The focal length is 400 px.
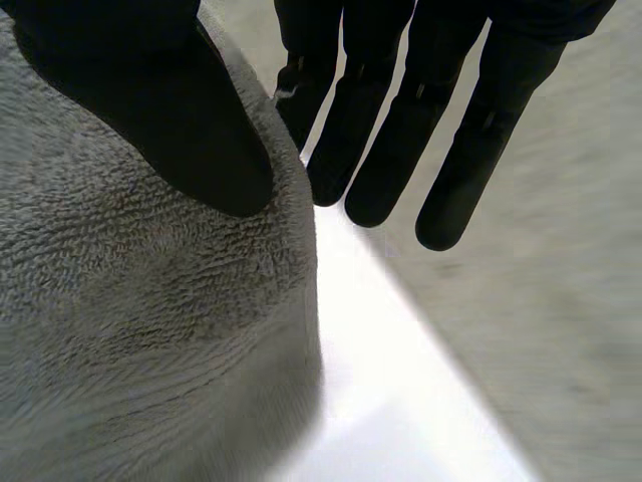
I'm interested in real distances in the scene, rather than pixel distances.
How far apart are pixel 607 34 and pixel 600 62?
0.031 m

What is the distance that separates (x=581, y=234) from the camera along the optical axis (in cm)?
45.5

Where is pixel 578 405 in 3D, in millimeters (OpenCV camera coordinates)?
(303, 194, 454)

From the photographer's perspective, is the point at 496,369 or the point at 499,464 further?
the point at 496,369

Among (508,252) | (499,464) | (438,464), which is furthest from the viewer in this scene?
(508,252)

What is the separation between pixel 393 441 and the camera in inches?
12.92

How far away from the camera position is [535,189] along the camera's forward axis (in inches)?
19.02

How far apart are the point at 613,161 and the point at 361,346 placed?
1.151 feet

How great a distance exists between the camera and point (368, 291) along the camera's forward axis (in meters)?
0.487

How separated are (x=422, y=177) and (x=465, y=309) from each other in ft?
0.632

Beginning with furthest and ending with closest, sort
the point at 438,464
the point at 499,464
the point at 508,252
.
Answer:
1. the point at 508,252
2. the point at 499,464
3. the point at 438,464

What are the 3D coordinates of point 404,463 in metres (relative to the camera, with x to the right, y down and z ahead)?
(0.071, 0.184, 0.320)

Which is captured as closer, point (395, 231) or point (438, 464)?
point (438, 464)

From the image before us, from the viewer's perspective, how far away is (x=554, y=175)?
1.546ft

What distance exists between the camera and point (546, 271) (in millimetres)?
475

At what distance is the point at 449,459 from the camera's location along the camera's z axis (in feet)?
1.200

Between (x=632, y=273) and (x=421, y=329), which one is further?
(x=421, y=329)

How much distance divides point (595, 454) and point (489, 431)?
117mm

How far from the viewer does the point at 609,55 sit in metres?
0.442

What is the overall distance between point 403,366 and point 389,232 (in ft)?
0.739

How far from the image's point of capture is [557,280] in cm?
46.8

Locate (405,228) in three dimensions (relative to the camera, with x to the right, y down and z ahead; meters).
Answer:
(0.129, -0.014, 0.579)

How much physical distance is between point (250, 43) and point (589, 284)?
695mm
